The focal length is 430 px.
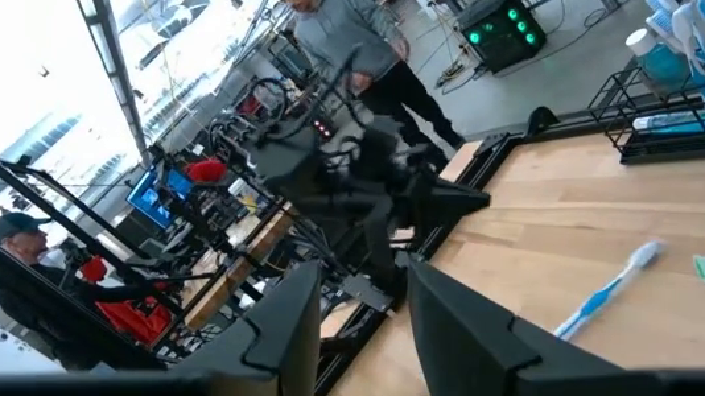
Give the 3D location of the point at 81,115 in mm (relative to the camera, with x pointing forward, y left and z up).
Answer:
(4527, 2978, 905)

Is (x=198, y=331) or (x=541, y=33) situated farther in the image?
(x=541, y=33)

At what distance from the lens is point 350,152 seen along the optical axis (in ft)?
1.441

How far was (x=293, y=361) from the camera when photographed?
0.214 feet

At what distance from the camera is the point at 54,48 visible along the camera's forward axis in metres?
3.551

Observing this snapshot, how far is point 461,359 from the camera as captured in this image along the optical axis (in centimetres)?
7.5

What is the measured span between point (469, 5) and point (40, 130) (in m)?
4.397

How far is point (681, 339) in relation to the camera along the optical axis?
1.296ft

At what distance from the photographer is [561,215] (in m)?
0.626

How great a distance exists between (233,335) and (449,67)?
5.013m

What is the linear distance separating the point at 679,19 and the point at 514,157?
41.8 centimetres

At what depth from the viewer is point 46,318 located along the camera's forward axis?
1.838ft

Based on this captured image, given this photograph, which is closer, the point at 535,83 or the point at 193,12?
the point at 535,83

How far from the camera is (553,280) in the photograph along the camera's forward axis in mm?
551

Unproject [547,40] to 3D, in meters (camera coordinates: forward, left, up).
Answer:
(3.531, -1.555, 1.262)

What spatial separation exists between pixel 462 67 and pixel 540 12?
1014 mm

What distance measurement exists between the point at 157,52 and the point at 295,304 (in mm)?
5506

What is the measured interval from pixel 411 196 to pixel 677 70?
341mm

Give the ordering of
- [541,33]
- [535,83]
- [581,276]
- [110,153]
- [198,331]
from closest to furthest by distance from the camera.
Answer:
[581,276] → [198,331] → [535,83] → [541,33] → [110,153]

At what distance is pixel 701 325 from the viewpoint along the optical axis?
393 mm

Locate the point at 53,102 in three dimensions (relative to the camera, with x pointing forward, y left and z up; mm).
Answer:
(4183, 3046, 975)

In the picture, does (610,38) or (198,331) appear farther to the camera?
(610,38)

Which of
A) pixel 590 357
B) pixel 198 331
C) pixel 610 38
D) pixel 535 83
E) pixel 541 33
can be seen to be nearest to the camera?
pixel 590 357
